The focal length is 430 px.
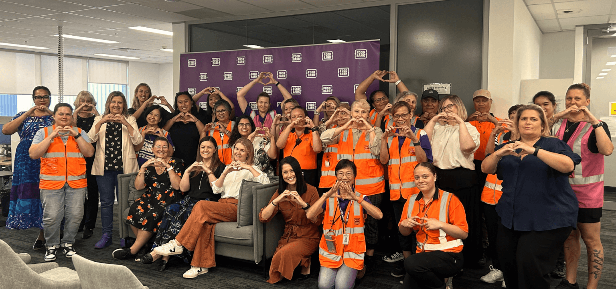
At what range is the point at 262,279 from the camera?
3740mm

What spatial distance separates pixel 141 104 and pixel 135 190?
1500mm

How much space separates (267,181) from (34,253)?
262cm

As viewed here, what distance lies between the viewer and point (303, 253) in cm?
366

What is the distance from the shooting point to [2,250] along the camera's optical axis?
6.73 ft

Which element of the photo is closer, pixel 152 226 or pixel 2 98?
pixel 152 226

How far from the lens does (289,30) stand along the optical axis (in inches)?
233

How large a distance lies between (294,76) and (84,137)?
8.54 ft

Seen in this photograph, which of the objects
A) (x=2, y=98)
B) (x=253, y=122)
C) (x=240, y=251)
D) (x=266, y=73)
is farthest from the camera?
(x=2, y=98)

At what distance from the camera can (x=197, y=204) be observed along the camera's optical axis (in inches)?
152

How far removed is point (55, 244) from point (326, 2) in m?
4.11

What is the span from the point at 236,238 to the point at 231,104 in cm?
206

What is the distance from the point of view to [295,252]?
3615 mm

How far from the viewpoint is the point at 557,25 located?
23.2 feet

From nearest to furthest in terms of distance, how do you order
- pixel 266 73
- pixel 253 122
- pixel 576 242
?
1. pixel 576 242
2. pixel 253 122
3. pixel 266 73

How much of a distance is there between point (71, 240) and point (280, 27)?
146 inches

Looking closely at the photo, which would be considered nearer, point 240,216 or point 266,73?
point 240,216

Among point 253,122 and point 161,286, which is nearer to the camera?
point 161,286

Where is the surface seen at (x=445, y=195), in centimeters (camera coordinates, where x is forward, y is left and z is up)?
(305, -97, -36)

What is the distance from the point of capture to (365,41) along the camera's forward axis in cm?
519

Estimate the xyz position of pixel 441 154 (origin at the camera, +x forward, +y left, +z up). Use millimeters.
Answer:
(3654, -1134, -87)

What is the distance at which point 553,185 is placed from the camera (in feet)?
8.13

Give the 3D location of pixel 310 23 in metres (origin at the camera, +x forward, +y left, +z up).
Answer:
(5.79, -0.04, 1.63)
